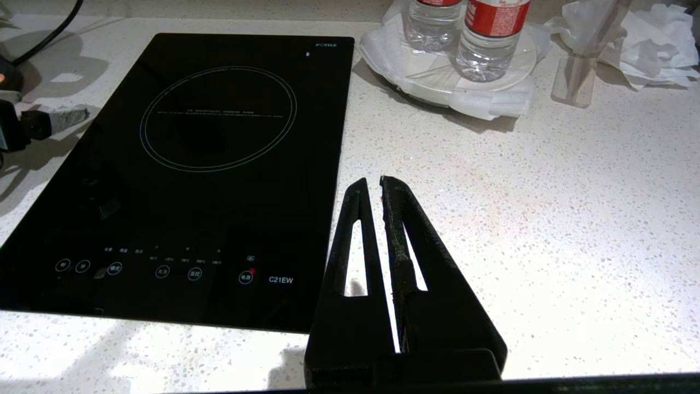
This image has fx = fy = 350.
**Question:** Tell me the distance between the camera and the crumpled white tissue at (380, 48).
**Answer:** Around 441 mm

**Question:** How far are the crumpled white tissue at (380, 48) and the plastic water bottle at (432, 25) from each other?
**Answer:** Around 68 mm

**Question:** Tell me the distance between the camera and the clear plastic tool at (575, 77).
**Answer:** Around 465 mm

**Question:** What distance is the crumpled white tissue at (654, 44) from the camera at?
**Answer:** Around 443 mm

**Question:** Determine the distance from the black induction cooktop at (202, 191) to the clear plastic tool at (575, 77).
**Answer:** Around 490 mm

